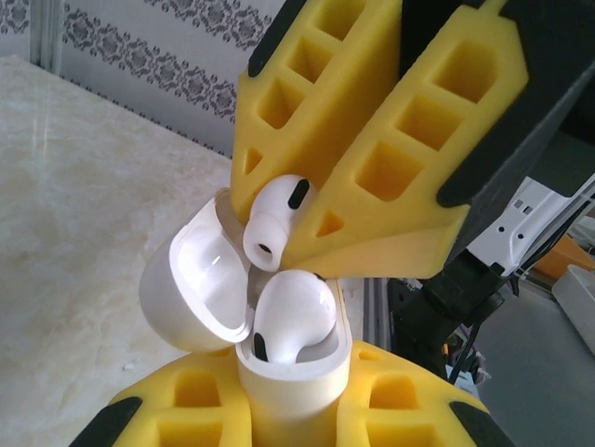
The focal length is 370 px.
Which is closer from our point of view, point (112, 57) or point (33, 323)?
point (33, 323)

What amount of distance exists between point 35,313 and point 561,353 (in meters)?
0.744

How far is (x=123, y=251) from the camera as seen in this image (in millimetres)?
398

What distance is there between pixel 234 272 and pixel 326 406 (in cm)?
3.1

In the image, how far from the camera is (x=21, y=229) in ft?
1.205

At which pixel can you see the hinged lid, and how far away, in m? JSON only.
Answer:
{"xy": [191, 293], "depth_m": 0.058}

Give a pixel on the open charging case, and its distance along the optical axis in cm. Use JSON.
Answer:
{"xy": [293, 391], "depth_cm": 6.0}

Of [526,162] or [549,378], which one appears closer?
[526,162]

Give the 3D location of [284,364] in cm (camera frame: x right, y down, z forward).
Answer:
(-0.1, 2.3, 6.2)

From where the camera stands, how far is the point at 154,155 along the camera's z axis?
0.583 meters

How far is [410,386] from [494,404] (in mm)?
475

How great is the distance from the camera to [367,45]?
8.2 centimetres

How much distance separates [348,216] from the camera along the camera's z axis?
0.237 feet

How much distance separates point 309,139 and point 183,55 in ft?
2.260

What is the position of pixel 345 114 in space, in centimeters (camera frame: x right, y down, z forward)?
(1.4, -2.8, 9.2)

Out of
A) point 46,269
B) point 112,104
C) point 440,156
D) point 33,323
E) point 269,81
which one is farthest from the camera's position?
point 112,104

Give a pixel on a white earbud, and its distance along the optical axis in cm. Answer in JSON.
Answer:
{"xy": [274, 216], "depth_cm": 7.8}

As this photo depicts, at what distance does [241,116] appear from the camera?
0.300 ft

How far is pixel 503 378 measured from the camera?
489mm

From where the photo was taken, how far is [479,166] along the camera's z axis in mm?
61
